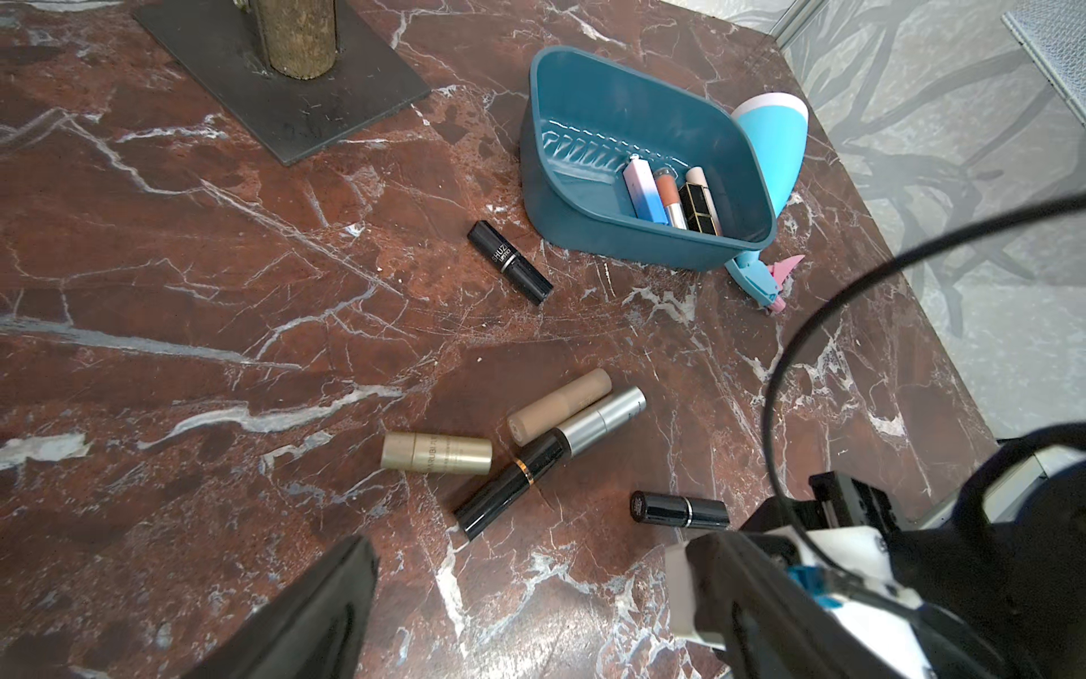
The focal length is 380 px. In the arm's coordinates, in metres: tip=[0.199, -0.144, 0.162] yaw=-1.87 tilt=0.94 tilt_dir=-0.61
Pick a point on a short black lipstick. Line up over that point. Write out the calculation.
Short black lipstick: pixel (680, 509)
Spot straight below the gripper: (441, 529)
Gap right in the picture ≈ 0.164 m
Gap up in the picture ≈ 0.010 m
Picture right, in the arm's axes = (cos(yaw), sin(yaw)) = (cos(-1.87), sin(-1.87)) = (-0.295, -0.956)
Picture up, in the arm's axes = (-sin(yaw), cos(yaw)) = (0.956, -0.295)
Move = gap right × picture right + gap up × picture up = 0.164 × (-0.295, -0.956) + 0.010 × (0.956, -0.295) = (-0.039, -0.160) m
Goal = tip + move = (0.199, -0.144) + (-0.039, -0.160) = (0.160, -0.304) m
Distance to move = √((-0.039)² + (-0.160)²) = 0.165 m
Lined up before moving (within 0.02 m)? 0.165 ≥ 0.02, so no
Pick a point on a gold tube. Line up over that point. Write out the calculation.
Gold tube: pixel (435, 452)
Spot straight below the gripper: (441, 529)
Gap right in the picture ≈ -0.010 m
Gap up in the picture ≈ 0.039 m
Picture right, in the arm's axes = (cos(yaw), sin(yaw)) = (cos(-1.87), sin(-1.87)) = (-0.295, -0.956)
Picture up, in the arm's axes = (-sin(yaw), cos(yaw)) = (0.956, -0.295)
Move = gap right × picture right + gap up × picture up = -0.010 × (-0.295, -0.956) + 0.039 × (0.956, -0.295) = (0.040, -0.002) m
Goal = tip + move = (0.199, -0.144) + (0.040, -0.002) = (0.239, -0.146) m
Distance to move = √(0.040² + (-0.002)²) = 0.040 m
Lined up before moving (within 0.02 m)? 0.040 ≥ 0.02, so no
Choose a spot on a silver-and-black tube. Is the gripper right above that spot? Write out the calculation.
Silver-and-black tube: pixel (548, 460)
Spot straight below the gripper: (441, 529)
Gap right in the picture ≈ 0.063 m
Gap up in the picture ≈ 0.037 m
Picture right, in the arm's axes = (cos(yaw), sin(yaw)) = (cos(-1.87), sin(-1.87)) = (-0.295, -0.956)
Picture up, in the arm's axes = (-sin(yaw), cos(yaw)) = (0.956, -0.295)
Move = gap right × picture right + gap up × picture up = 0.063 × (-0.295, -0.956) + 0.037 × (0.956, -0.295) = (0.017, -0.071) m
Goal = tip + move = (0.199, -0.144) + (0.017, -0.071) = (0.216, -0.215) m
Distance to move = √(0.017² + (-0.071)²) = 0.073 m
Lined up (within 0.02 m)? 0.073 ≥ 0.02, so no
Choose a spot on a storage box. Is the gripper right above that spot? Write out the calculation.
Storage box: pixel (587, 241)
Spot straight below the gripper: (441, 529)
Gap right in the picture ≈ 0.096 m
Gap up in the picture ≈ 0.201 m
Picture right, in the arm's axes = (cos(yaw), sin(yaw)) = (cos(-1.87), sin(-1.87)) = (-0.295, -0.956)
Picture up, in the arm's axes = (-sin(yaw), cos(yaw)) = (0.956, -0.295)
Move = gap right × picture right + gap up × picture up = 0.096 × (-0.295, -0.956) + 0.201 × (0.956, -0.295) = (0.164, -0.151) m
Goal = tip + move = (0.199, -0.144) + (0.164, -0.151) = (0.363, -0.295) m
Distance to move = √(0.164² + (-0.151)²) = 0.223 m
Lined up (within 0.02 m)? 0.223 ≥ 0.02, so no
